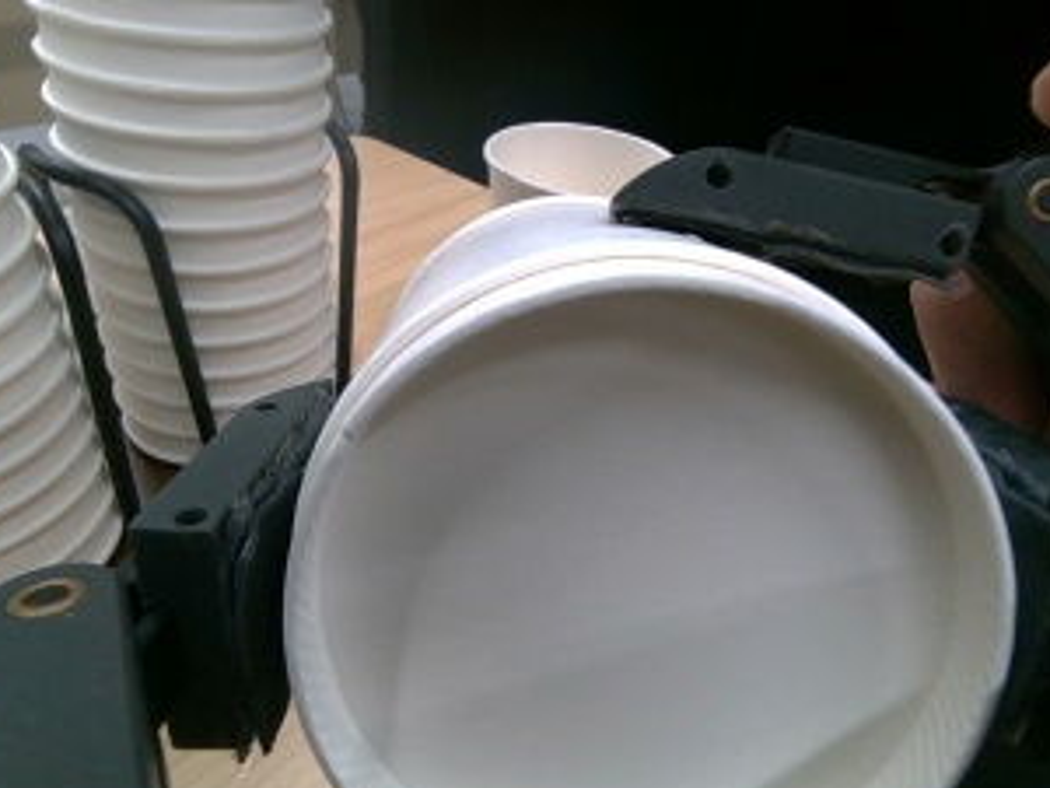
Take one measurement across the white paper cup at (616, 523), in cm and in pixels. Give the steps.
Real size: about 6.7 cm
Edges: (295, 523), (1002, 523)
Size in the image = 1002 - 295 = 707 px
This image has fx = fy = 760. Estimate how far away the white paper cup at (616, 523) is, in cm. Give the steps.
Depth = focal length * real size / size in the image = 760 * 6.7 / 707 = 7.2 cm
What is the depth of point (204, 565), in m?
0.070
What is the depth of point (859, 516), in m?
0.075
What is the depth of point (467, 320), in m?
0.068
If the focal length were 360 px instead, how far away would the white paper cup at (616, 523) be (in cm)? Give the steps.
Depth = focal length * real size / size in the image = 360 * 6.7 / 707 = 3.4 cm
